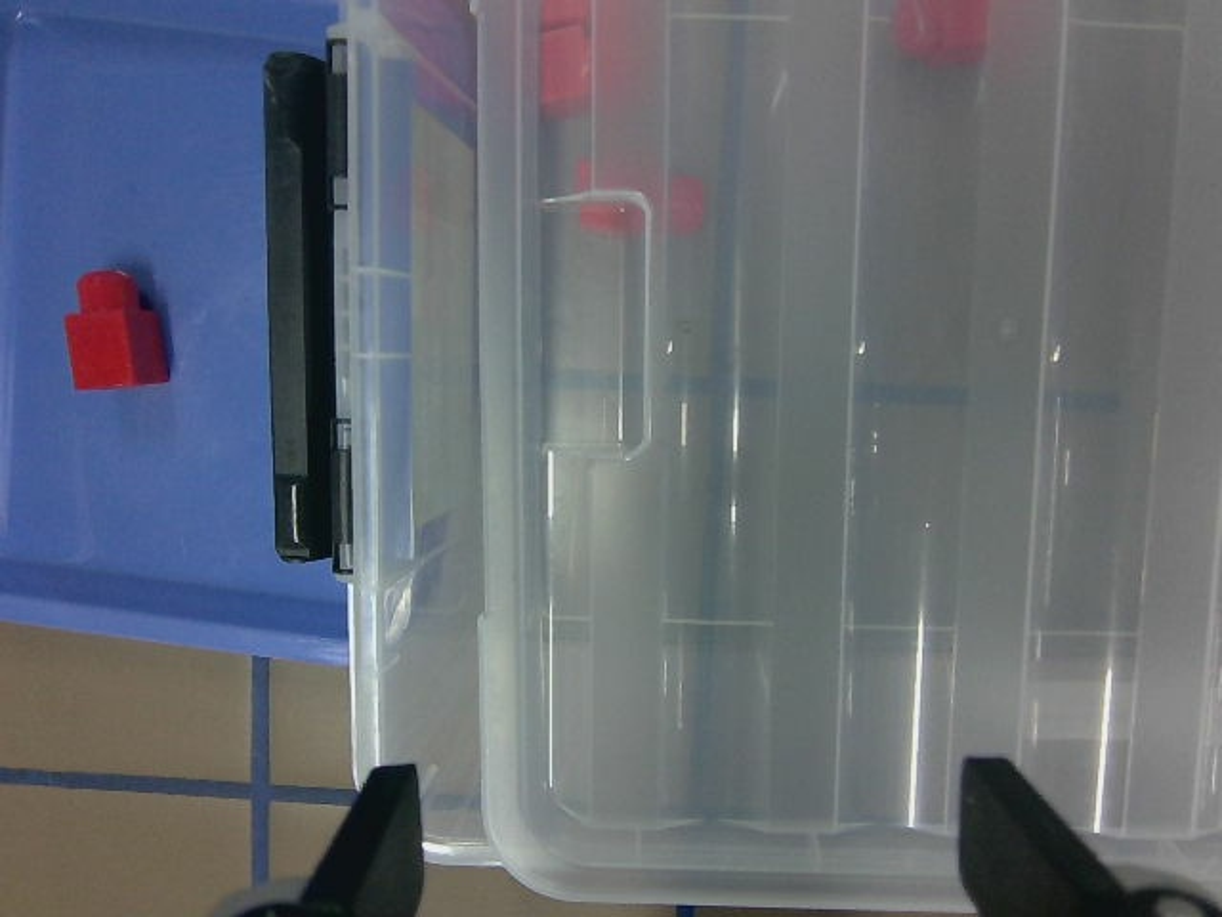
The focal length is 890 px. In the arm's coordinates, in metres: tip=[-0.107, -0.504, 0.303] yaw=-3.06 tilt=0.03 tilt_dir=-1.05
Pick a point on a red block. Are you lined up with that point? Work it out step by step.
Red block: at (117, 348)
Going straight down, the gripper lands at: (652, 522)
Error right in the picture ≈ -0.256 m
Error up in the picture ≈ 0.094 m
Picture right, in the arm's axes = (cos(yaw), sin(yaw)) = (cos(-3.06), sin(-3.06)) = (-0.997, -0.082)
Picture up, in the arm's axes = (-sin(yaw), cos(yaw)) = (0.082, -0.997)
Move = error right * picture right + error up * picture up = -0.256 * (-0.997, -0.082) + 0.094 * (0.082, -0.997) = (0.263, -0.073) m
Goal = tip + move = (-0.107, -0.504) + (0.263, -0.073) = (0.156, -0.577) m
Length of the move = sqrt(0.263^2 + (-0.073)^2) = 0.273 m
Lined up (within 0.02 m)? 0.273 >= 0.02, so no
